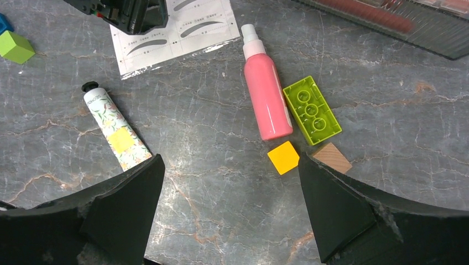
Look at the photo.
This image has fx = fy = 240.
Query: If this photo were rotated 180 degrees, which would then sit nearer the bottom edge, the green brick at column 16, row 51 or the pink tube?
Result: the green brick
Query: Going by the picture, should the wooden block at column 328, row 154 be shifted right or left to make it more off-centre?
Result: right
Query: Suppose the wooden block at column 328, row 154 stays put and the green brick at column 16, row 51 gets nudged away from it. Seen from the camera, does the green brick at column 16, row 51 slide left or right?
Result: left
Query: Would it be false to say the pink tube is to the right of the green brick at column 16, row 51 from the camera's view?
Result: no
